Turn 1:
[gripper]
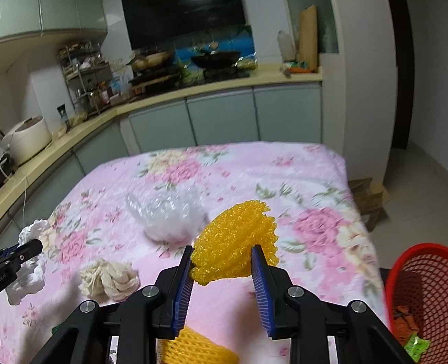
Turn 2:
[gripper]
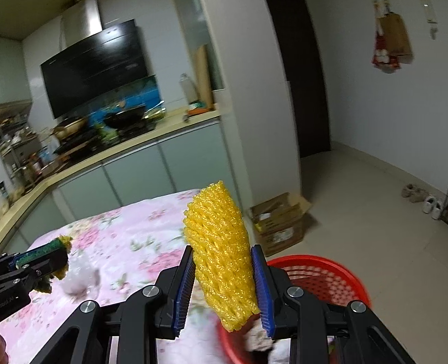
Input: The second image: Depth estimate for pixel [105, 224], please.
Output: Roughly 500 millimetres.
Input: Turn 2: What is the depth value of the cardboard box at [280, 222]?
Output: Roughly 1076 millimetres from the viewpoint.
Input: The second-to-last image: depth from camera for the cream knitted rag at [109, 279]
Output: Depth: 200 millimetres.
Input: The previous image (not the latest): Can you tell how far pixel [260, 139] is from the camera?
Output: 1187 millimetres from the camera.
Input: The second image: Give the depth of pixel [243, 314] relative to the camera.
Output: It's about 77 millimetres away.
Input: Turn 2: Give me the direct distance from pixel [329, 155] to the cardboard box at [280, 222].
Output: Looks like 1426 millimetres.
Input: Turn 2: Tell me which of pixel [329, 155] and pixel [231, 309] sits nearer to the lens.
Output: Should be pixel [231, 309].
